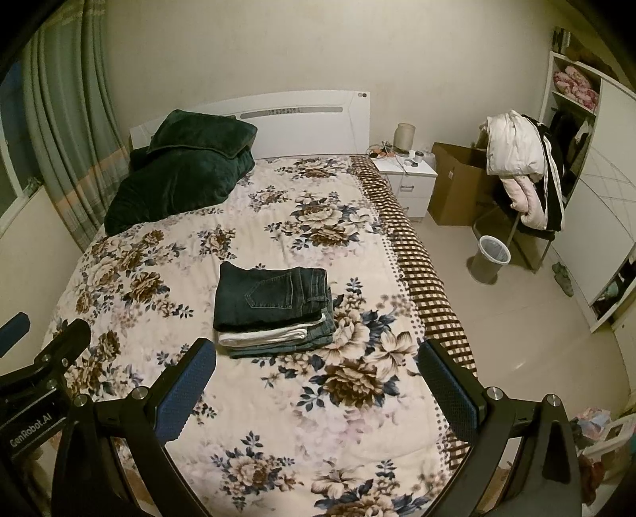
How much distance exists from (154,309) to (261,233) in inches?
20.34

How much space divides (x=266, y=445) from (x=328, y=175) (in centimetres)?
128.4

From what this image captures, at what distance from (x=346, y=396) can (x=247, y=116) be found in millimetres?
1649

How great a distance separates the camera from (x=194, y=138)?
1142mm

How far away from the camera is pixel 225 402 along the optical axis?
53.1cm

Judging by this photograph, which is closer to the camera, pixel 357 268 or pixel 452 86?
pixel 357 268

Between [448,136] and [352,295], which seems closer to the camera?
[352,295]

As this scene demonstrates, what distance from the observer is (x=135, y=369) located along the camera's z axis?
0.56 meters

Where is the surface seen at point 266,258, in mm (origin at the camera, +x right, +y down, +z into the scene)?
(-173, -39, 878)

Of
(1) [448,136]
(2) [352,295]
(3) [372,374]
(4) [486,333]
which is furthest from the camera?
(1) [448,136]

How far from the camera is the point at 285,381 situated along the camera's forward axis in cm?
57.5

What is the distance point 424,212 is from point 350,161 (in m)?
0.71

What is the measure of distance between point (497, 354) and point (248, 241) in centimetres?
143.8

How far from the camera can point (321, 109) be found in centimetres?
137.4

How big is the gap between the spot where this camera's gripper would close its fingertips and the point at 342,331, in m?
0.57

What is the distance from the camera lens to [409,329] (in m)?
0.66

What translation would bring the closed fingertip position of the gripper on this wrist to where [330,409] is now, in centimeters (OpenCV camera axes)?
(3.9, 30.6, 39.7)

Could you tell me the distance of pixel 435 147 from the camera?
159.5 cm

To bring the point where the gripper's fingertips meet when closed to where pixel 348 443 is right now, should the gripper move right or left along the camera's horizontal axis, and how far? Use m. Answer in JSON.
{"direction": "right", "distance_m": 0.080}

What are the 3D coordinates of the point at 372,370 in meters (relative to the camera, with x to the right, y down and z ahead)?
(0.152, 0.266, 0.589)

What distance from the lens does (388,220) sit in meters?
1.01

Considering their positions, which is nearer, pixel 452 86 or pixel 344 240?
pixel 344 240

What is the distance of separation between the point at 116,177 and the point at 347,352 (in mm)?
1934

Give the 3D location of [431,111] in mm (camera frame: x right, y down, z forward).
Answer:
(882, -1178, 1403)

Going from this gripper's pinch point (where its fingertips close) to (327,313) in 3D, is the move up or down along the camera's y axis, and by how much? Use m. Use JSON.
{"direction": "down", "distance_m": 0.081}

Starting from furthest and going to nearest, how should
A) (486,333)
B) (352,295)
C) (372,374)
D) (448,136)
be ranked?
(448,136)
(486,333)
(352,295)
(372,374)

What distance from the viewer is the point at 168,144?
1.14 meters
